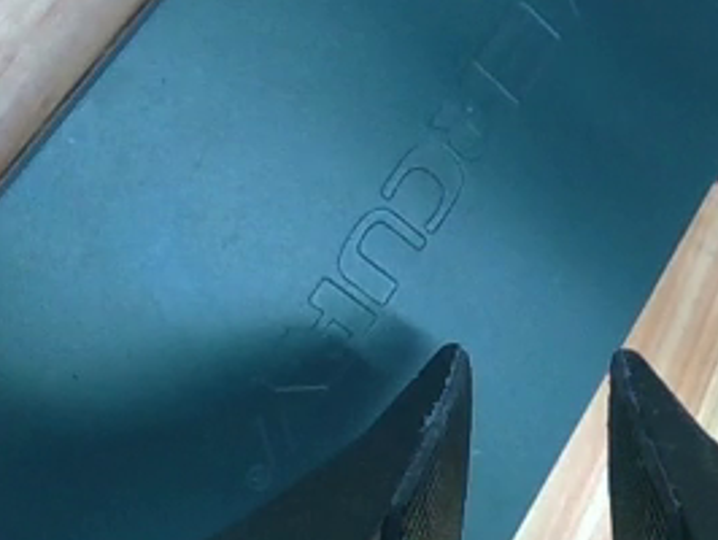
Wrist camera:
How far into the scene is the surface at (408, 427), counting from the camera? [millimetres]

113 millimetres

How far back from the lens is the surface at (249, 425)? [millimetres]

162 millimetres

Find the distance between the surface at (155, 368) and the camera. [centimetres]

15.6 centimetres

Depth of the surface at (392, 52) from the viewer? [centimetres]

16.9 centimetres

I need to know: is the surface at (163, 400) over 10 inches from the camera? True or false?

false

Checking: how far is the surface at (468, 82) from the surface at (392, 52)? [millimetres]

14 millimetres

